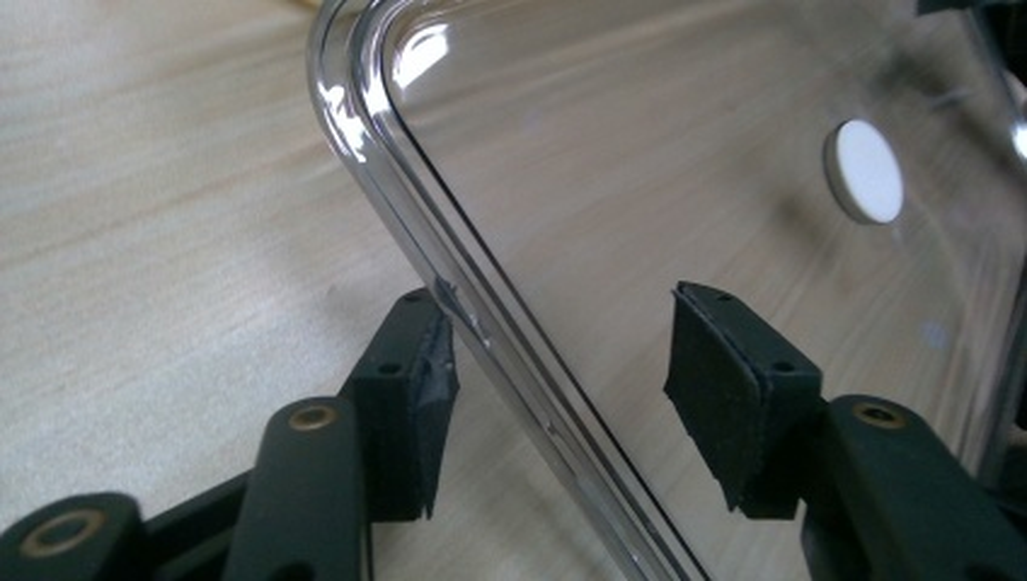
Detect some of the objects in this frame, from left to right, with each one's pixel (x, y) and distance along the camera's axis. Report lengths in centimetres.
1. clear plastic container: [551, 170], 15.2 cm
2. white round disc: [863, 170], 22.9 cm

